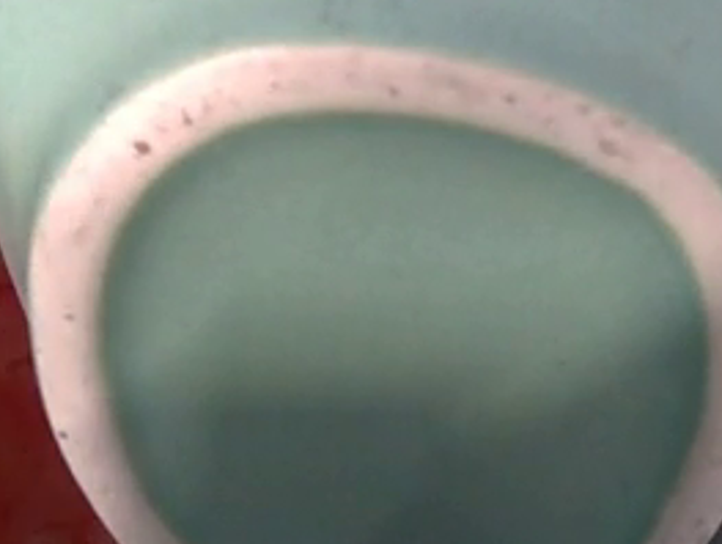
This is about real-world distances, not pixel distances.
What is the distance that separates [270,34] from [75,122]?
0.014 m

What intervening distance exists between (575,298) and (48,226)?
29mm

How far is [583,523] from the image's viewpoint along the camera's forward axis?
2.58 inches

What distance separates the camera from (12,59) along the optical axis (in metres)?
0.068

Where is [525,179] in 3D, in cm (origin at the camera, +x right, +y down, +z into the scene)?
(0.9, -0.5, 5.5)

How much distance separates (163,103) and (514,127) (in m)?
0.018

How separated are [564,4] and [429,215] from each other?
13 millimetres

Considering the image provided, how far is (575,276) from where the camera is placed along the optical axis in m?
0.058

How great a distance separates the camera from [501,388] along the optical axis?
61 millimetres

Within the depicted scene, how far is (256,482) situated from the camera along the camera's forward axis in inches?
2.62

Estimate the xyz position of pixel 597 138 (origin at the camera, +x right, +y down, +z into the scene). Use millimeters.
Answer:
(12, -7, 54)

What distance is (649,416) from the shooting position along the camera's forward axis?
0.062 meters

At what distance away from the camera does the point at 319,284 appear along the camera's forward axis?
60 millimetres

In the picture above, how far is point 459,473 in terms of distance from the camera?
0.212 feet

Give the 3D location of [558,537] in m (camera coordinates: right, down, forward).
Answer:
(0.012, 0.017, 0.066)

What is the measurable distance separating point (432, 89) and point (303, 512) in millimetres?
29

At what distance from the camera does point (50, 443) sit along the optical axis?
16.3cm
